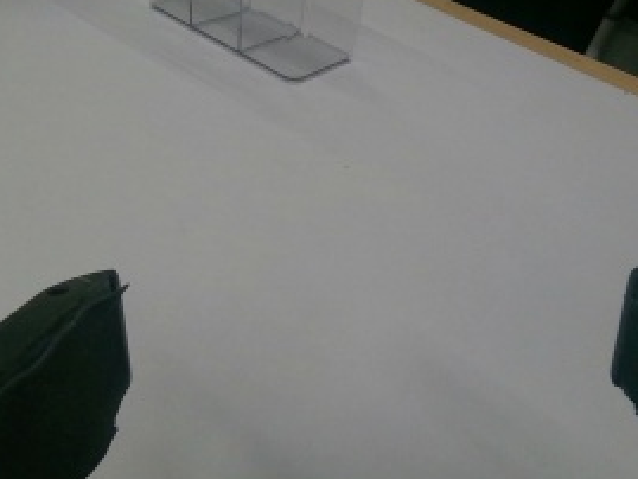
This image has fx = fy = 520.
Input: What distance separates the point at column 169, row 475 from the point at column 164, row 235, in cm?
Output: 9.0 cm.
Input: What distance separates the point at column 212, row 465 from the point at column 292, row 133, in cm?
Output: 16.6 cm.
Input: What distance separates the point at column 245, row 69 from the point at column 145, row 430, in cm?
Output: 21.6 cm.
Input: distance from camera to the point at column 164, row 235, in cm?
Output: 19.3 cm.
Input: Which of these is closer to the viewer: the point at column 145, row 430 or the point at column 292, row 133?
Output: The point at column 145, row 430.
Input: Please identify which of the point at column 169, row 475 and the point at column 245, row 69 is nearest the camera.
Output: The point at column 169, row 475.
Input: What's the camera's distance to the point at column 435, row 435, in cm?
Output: 15.1 cm.
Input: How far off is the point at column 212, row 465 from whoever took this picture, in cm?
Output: 13.5 cm.
